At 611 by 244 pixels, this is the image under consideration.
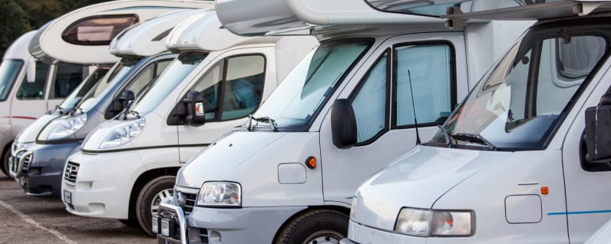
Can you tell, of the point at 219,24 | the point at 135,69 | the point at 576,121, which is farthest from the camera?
the point at 135,69

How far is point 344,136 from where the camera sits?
7932 mm

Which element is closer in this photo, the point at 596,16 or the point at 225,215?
the point at 596,16

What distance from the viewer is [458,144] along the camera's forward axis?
21.6ft

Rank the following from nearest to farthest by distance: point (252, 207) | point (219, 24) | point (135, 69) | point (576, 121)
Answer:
point (576, 121), point (252, 207), point (219, 24), point (135, 69)

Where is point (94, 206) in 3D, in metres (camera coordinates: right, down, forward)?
(-2.08, 0.83, 11.74)

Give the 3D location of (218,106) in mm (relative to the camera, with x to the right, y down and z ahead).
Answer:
(-837, -151, 11487)

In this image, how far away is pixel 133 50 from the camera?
14058mm

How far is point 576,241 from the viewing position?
19.8 ft

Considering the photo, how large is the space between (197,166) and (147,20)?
287 inches

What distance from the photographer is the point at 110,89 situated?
14025 millimetres

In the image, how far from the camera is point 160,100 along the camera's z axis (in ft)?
38.4

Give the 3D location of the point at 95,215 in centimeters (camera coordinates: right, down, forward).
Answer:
(-207, 92, 1176)

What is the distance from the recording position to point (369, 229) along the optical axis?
639 centimetres

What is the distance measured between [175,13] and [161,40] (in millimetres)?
602

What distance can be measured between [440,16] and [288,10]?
1.24 meters

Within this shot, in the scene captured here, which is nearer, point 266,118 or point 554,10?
point 554,10

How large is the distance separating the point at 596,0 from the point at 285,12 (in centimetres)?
295

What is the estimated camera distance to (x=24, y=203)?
642 inches

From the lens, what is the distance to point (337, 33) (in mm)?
8807

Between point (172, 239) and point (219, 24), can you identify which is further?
point (219, 24)

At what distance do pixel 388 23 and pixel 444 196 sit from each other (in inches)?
102

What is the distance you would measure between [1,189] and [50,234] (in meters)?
6.33
